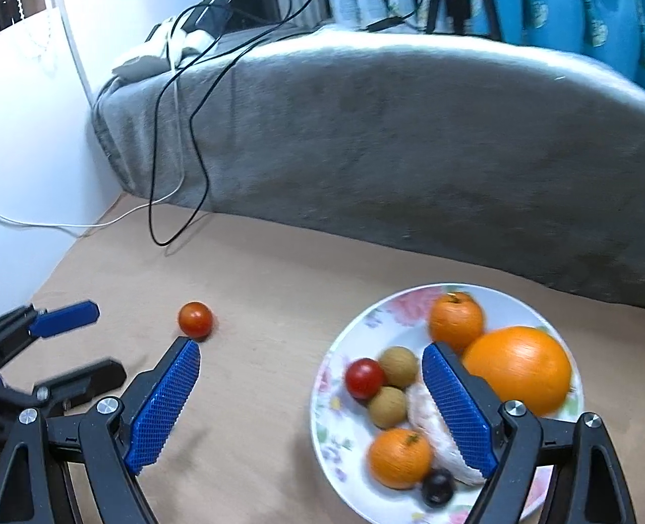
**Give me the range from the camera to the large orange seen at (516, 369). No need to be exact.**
I'd say 13 centimetres.

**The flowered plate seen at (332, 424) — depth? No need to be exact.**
Maybe 17 centimetres.

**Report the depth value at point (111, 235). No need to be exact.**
Point (111, 235) sits about 39 centimetres away.

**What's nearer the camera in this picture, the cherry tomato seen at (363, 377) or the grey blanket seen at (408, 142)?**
The cherry tomato, by the look of it.

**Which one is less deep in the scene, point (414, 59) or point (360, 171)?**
Point (414, 59) is in front.

